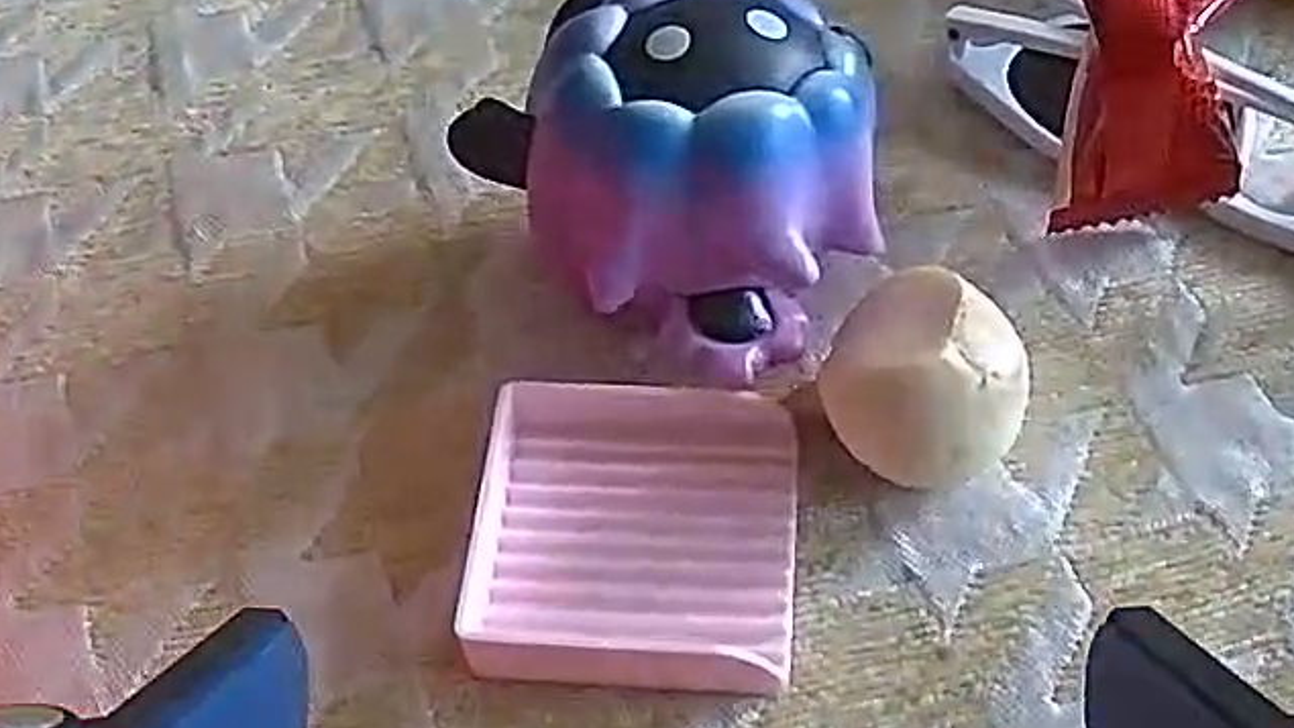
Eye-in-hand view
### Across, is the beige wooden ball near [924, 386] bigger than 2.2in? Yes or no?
No

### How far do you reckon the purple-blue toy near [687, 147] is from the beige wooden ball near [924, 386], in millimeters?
Approximately 44mm.

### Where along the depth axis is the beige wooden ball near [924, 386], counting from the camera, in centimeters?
It's roughly 19.5cm from the lens.

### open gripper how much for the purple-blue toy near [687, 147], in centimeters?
About 5.0cm across.

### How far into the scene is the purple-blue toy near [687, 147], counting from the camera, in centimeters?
Around 19.9cm.

